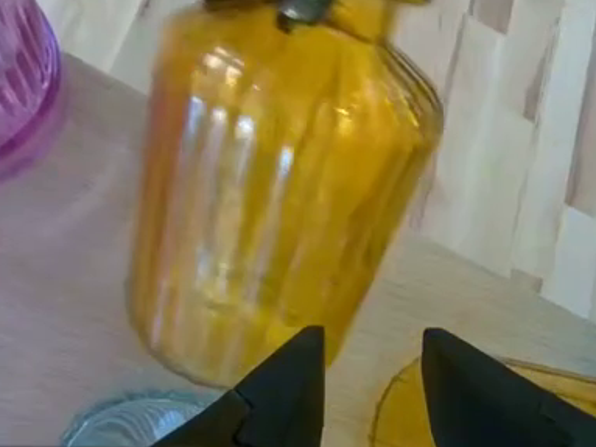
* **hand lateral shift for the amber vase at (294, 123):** 0.7 in to the left.
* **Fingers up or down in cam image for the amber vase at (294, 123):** Up.
